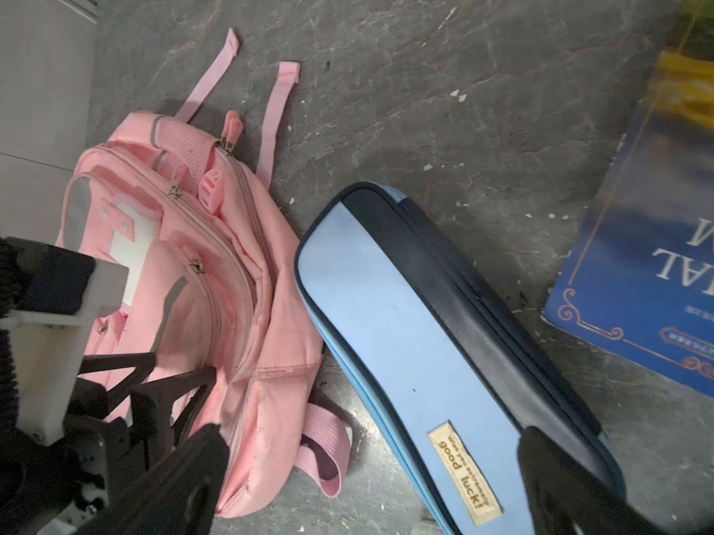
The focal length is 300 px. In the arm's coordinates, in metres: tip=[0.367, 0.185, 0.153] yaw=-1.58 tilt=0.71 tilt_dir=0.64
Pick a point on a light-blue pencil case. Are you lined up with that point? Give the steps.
Light-blue pencil case: pixel (415, 333)
Where the gripper would land if it went straight down: (448, 365)
Offset right in the picture ≈ -0.020 m
Offset up in the picture ≈ 0.017 m
Picture right, in the arm's axes = (cos(yaw), sin(yaw)) = (cos(-1.58), sin(-1.58)) = (-0.009, -1.000)
Picture up, in the arm's axes = (-sin(yaw), cos(yaw)) = (1.000, -0.009)
Move = offset right * picture right + offset up * picture up = -0.020 * (-0.009, -1.000) + 0.017 * (1.000, -0.009) = (0.017, 0.020) m
Target = tip + move = (0.367, 0.185) + (0.017, 0.020) = (0.384, 0.205) m
Distance to move = sqrt(0.017^2 + 0.020^2) = 0.026 m
Lined up (within 0.02 m)? 0.026 >= 0.02, so no
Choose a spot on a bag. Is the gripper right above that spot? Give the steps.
Bag: pixel (220, 277)
Where the gripper would land if it went straight down: (448, 365)
Offset right in the picture ≈ -0.181 m
Offset up in the picture ≈ 0.054 m
Picture right, in the arm's axes = (cos(yaw), sin(yaw)) = (cos(-1.58), sin(-1.58)) = (-0.009, -1.000)
Picture up, in the arm's axes = (-sin(yaw), cos(yaw)) = (1.000, -0.009)
Move = offset right * picture right + offset up * picture up = -0.181 * (-0.009, -1.000) + 0.054 * (1.000, -0.009) = (0.056, 0.181) m
Target = tip + move = (0.367, 0.185) + (0.056, 0.181) = (0.423, 0.366) m
Distance to move = sqrt(0.056^2 + 0.181^2) = 0.189 m
Lined up (within 0.02 m)? 0.189 >= 0.02, so no
